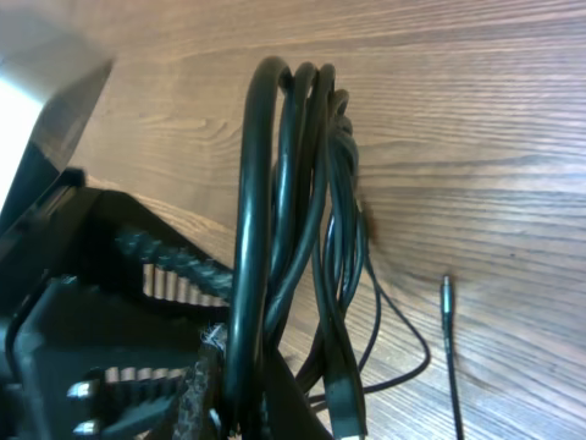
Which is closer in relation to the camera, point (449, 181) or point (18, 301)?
point (18, 301)

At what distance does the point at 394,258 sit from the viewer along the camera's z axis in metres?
0.354

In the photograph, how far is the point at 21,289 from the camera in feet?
0.321

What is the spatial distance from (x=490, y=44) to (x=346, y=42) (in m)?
0.129

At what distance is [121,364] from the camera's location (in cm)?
10.5

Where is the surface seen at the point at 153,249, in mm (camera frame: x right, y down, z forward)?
(-50, 11, 138)

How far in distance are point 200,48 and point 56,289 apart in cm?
48.8

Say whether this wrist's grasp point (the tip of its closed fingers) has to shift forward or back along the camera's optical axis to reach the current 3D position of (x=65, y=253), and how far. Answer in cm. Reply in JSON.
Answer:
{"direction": "forward", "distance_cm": 2.2}

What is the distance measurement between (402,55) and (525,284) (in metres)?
0.210

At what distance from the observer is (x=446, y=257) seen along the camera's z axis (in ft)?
1.084

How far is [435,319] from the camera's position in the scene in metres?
0.333

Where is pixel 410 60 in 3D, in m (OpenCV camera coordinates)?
(0.101, -0.138, 0.352)

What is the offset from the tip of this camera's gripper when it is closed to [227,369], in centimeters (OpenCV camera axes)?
(-0.3, -0.4, -1.6)

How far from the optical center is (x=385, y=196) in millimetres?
361

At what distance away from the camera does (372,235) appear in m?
0.368

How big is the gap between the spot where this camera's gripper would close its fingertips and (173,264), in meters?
0.060

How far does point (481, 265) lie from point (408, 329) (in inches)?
3.13

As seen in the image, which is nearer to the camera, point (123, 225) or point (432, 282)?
point (123, 225)

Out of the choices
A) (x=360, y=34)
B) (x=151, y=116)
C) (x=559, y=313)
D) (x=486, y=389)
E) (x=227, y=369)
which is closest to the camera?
(x=227, y=369)

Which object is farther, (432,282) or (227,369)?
(432,282)

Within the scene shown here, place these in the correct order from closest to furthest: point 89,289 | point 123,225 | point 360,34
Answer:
point 89,289 → point 123,225 → point 360,34

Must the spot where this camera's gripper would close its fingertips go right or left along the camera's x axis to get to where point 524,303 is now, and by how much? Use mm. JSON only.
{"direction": "right", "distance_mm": 173}

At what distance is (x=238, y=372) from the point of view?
7.8cm

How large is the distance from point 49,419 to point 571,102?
0.343 m

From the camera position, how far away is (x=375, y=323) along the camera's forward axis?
14.26 inches

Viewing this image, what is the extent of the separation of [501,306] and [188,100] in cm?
43.4

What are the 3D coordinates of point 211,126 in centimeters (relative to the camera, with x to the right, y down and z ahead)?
(-10.5, -12.0, 50.1)
